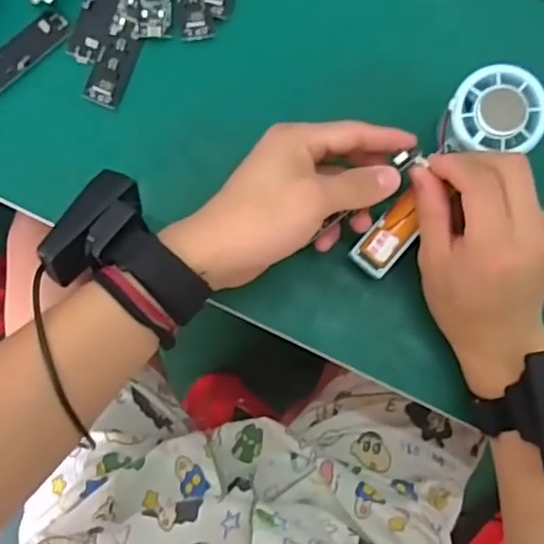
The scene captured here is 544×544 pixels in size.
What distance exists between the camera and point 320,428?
0.629 metres

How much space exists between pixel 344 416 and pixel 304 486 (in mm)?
79

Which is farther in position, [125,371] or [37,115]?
[37,115]

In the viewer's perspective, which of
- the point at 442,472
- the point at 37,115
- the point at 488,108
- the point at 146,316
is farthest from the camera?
the point at 442,472

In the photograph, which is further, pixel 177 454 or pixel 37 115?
pixel 177 454

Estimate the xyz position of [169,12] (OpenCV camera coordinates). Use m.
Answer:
(-0.072, -0.179, 0.449)

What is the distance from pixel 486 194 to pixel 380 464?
1.058 ft

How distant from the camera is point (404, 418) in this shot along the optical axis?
1.936 feet

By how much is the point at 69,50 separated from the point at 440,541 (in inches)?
20.28

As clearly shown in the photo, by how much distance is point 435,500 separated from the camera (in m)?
0.587

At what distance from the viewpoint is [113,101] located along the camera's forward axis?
445 mm

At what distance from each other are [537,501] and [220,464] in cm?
30.9

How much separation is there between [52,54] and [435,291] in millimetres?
307

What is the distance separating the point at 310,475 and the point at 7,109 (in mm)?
404

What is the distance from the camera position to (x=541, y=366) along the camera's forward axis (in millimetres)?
350

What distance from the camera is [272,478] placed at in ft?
1.998

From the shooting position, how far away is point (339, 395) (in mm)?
640

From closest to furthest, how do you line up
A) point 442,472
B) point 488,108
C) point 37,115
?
point 488,108
point 37,115
point 442,472

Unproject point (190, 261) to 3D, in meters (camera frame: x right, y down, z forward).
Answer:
(-0.044, -0.005, 0.347)

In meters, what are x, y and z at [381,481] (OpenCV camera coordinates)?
(0.100, 0.193, 0.570)

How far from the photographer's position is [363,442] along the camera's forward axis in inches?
23.60

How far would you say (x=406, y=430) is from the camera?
0.587 meters
